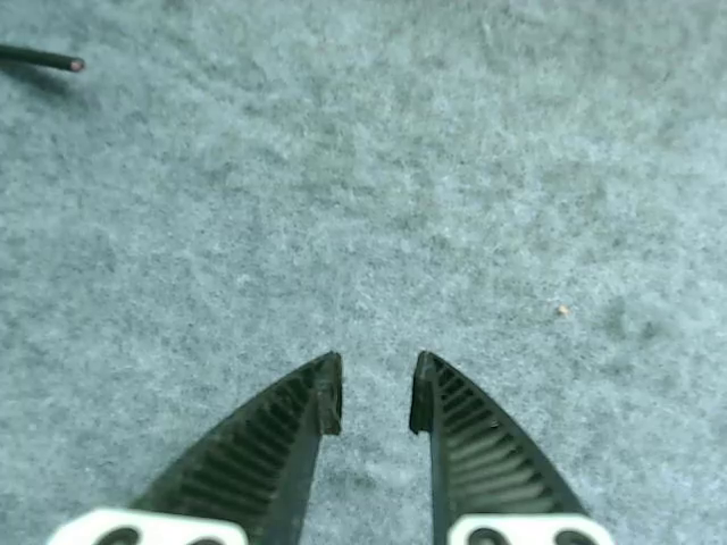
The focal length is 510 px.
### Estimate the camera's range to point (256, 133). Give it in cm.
Around 15.3 cm.

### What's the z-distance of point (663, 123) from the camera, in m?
It's roughly 0.168 m from the lens.

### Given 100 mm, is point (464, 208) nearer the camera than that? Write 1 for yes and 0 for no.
0

